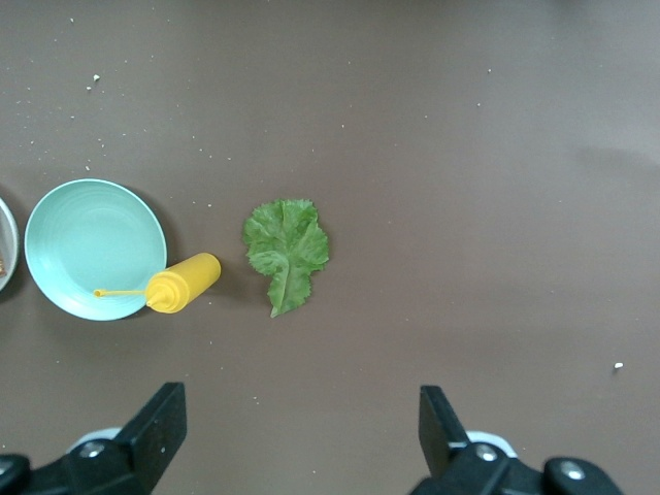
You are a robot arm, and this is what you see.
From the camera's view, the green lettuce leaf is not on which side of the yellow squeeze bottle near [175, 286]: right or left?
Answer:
Left
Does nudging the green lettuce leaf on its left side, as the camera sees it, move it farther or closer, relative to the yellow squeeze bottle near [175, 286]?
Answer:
Farther
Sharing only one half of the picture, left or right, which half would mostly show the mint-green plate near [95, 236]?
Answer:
Left
